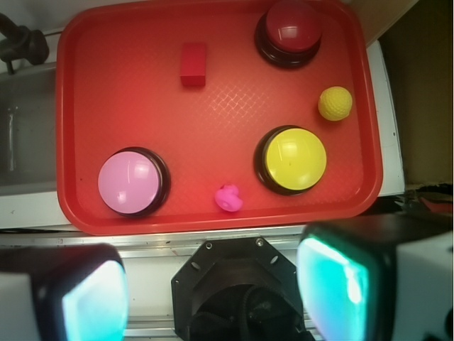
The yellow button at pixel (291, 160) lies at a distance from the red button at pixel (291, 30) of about 153 mm.
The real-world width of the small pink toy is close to 28 mm.
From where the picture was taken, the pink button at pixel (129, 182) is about 253 mm away.
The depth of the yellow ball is 264 mm.
